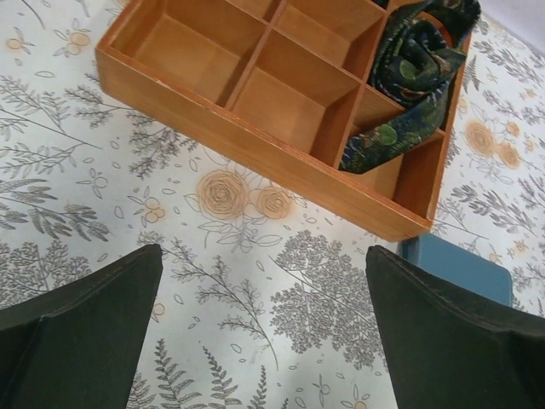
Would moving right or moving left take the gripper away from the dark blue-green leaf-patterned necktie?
left

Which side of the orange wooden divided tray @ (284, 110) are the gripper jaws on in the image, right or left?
left

